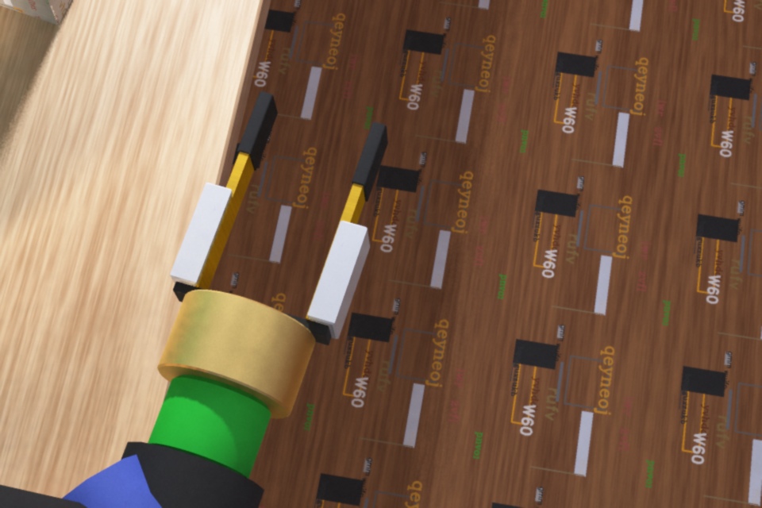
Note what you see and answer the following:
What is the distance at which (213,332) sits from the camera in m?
0.74

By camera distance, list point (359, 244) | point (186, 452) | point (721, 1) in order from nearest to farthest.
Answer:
point (186, 452)
point (359, 244)
point (721, 1)

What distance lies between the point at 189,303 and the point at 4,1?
0.31 meters

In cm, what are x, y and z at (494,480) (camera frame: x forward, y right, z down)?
(177.1, 14.2, 28.5)

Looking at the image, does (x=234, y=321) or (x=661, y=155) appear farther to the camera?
(x=661, y=155)

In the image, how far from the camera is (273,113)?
83.0cm

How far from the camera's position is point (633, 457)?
178.1 cm

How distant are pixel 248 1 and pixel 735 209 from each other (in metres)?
1.11

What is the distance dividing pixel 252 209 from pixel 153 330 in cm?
105.1

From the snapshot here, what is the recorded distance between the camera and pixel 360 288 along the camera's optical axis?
186.9 centimetres

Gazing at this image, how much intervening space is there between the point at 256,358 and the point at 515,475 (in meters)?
1.08

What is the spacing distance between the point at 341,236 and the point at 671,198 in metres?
1.21

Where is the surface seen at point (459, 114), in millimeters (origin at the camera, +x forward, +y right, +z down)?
(1966, 110, -195)

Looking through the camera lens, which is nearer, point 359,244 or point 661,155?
point 359,244

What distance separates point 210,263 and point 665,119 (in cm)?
128.4

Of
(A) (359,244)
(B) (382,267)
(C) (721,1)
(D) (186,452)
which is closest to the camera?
(D) (186,452)

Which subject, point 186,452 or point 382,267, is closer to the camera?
point 186,452

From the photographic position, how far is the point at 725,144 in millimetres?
1946

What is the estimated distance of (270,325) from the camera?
0.75 metres

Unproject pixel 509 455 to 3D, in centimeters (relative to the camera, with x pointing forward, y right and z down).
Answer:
(178.3, 16.3, 25.5)

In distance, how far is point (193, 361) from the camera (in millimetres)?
737

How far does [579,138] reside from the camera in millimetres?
1951

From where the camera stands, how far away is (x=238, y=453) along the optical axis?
739mm
